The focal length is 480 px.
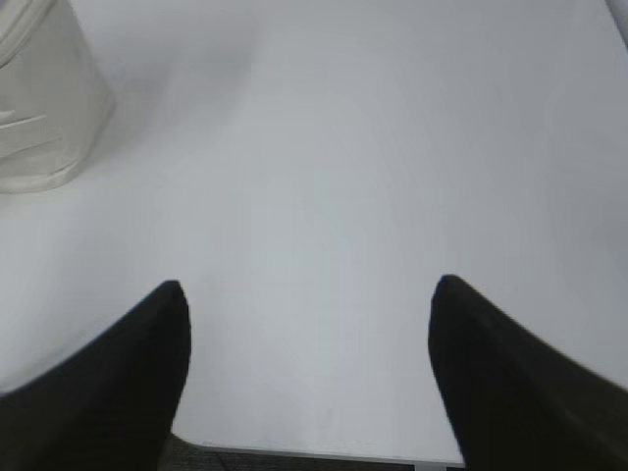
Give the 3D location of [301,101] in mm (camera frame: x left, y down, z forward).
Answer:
(13, -107, 444)

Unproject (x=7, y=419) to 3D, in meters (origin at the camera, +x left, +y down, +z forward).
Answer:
(0.043, 0.028, 0.067)

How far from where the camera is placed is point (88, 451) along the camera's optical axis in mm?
70

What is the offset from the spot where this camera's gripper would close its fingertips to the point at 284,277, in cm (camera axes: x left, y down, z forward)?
(2.2, 1.7, 22.6)

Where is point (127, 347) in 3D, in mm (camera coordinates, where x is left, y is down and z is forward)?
(34, 23, 87)

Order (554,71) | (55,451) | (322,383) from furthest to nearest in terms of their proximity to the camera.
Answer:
(554,71)
(322,383)
(55,451)

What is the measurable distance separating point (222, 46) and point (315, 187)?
210 mm

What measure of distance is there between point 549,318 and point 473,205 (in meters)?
0.097

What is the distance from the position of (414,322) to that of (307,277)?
80 millimetres

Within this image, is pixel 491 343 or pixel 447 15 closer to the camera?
pixel 491 343

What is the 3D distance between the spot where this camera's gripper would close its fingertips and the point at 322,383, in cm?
19.9

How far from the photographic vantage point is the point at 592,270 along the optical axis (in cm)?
33.2

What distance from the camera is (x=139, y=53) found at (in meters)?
0.501

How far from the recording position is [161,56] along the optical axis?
0.496 m

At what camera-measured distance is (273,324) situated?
0.328 meters

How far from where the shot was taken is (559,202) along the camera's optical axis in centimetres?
36.3

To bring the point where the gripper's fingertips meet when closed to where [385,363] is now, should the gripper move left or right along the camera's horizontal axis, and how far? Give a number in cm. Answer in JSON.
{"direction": "right", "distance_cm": 4.5}

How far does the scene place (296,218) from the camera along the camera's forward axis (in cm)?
37.4

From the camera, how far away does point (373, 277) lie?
34.1 centimetres

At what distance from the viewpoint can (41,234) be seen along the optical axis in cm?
38.4

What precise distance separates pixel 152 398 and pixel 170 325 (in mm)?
15

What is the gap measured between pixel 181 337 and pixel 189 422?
215 millimetres

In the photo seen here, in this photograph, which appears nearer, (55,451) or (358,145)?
(55,451)

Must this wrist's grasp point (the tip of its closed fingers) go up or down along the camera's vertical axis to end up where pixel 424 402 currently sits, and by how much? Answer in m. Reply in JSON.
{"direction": "down", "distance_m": 0.087}

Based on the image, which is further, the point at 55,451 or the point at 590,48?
the point at 590,48

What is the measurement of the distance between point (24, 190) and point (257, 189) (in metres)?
0.198

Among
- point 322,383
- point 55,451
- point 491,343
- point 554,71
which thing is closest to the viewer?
point 55,451
